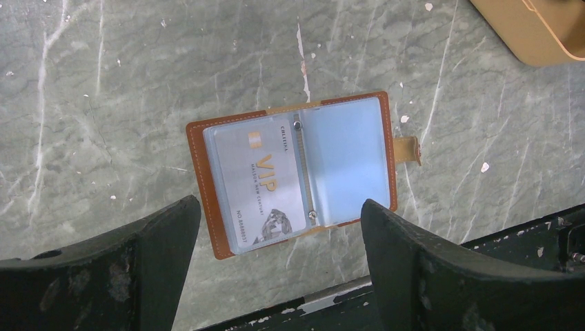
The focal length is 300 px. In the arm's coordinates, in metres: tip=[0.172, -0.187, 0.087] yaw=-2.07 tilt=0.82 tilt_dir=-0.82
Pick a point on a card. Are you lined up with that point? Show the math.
Card: at (259, 165)
Where the gripper would land if lowered straight down: (253, 180)
Gap right in the picture ≈ 0.005 m
Gap up in the picture ≈ 0.010 m
Picture right, in the arm's axes = (cos(yaw), sin(yaw)) = (cos(-2.07), sin(-2.07)) = (-0.479, -0.878)
Picture up, in the arm's axes = (-sin(yaw), cos(yaw)) = (0.878, -0.479)
Move = gap right × picture right + gap up × picture up = 0.005 × (-0.479, -0.878) + 0.010 × (0.878, -0.479) = (0.006, -0.009) m
Goal = tip + move = (0.172, -0.187) + (0.006, -0.009) = (0.178, -0.196) m
Length of the move = √(0.006² + (-0.009)²) = 0.011 m
Lined up (within 0.02 m)? 0.011 < 0.02, so yes
